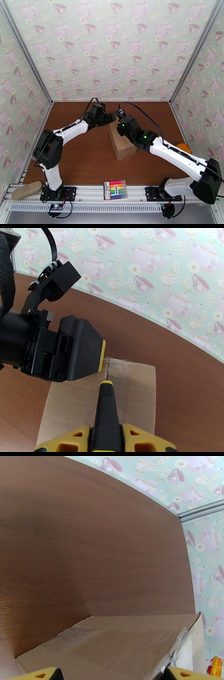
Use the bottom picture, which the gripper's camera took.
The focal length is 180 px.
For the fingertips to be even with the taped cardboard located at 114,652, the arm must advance 3.4 centimeters.
